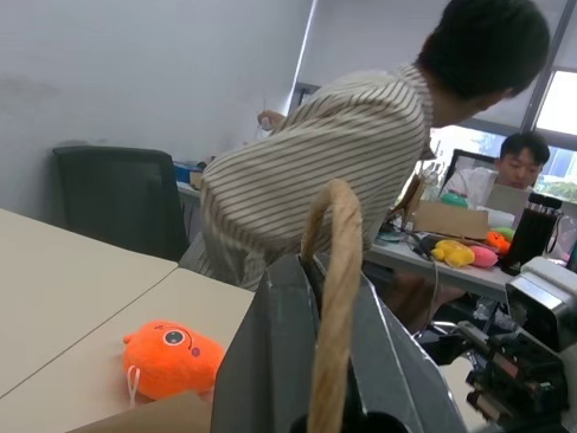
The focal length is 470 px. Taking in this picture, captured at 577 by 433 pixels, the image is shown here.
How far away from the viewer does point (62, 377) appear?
394mm

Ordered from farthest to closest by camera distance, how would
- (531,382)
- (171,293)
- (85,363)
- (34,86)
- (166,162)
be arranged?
(166,162), (34,86), (171,293), (85,363), (531,382)

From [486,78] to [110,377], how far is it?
2.675 feet

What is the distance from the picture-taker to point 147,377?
367mm

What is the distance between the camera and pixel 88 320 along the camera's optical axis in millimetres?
496

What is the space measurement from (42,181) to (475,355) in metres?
1.026

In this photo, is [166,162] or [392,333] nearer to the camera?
[392,333]

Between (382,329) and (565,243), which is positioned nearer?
(382,329)

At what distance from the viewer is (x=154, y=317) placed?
549mm

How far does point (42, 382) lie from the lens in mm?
380

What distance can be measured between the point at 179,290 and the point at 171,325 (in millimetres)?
270

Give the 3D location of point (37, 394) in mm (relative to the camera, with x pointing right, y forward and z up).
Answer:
(-209, 366, -149)

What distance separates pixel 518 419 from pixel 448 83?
28.41 inches

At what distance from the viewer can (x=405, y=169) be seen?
2.802ft

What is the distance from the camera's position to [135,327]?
51.3cm

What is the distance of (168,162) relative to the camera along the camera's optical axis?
51.87 inches

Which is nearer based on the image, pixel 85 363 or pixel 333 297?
pixel 333 297

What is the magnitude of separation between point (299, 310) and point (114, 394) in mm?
387

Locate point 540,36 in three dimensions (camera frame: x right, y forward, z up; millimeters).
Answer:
(452, 882, 325)

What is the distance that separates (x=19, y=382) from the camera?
37.2cm

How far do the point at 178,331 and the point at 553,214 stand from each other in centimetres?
96.9

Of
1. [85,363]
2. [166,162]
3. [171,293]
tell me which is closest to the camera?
[85,363]

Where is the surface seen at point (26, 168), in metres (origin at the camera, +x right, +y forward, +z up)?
(-0.582, 0.994, 0.107)
